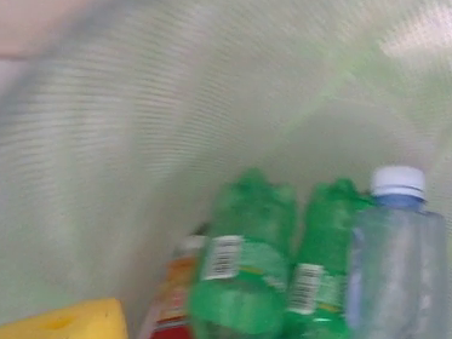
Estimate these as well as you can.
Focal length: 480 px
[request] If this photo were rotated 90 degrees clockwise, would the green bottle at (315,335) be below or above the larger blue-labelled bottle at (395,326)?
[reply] Above.
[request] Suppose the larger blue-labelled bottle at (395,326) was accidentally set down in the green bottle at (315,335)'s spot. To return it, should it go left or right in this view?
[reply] Right.
